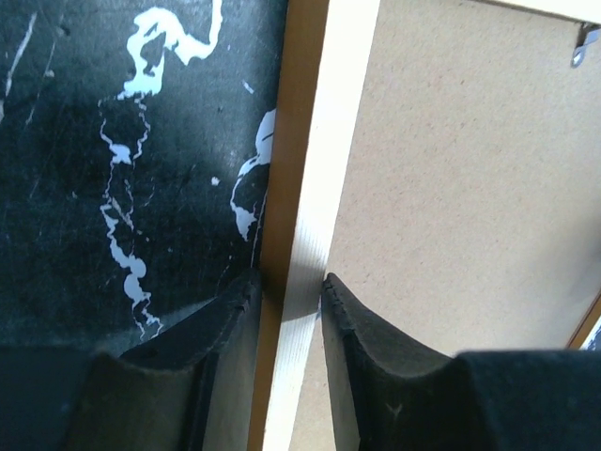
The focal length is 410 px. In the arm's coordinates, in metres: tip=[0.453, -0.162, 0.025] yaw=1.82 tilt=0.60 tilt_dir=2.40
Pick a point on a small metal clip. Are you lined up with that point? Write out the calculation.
Small metal clip: at (589, 30)
Where the gripper would land if it went straight down: (289, 277)
Offset right in the image ≈ 0.134 m
Offset up in the image ≈ 0.076 m
Image right, in the arm's axes = (cos(yaw), sin(yaw)) = (cos(1.82), sin(1.82)) = (-0.247, 0.969)
Image up, in the arm's axes = (-sin(yaw), cos(yaw)) = (-0.969, -0.247)
Move = offset right * image right + offset up * image up = 0.134 * (-0.247, 0.969) + 0.076 * (-0.969, -0.247) = (-0.107, 0.111) m
Target = tip + move = (0.453, -0.162) + (-0.107, 0.111) = (0.346, -0.051) m
Length of the move = sqrt((-0.107)^2 + 0.111^2) = 0.154 m
Lined up (within 0.02 m)? 0.154 >= 0.02, so no
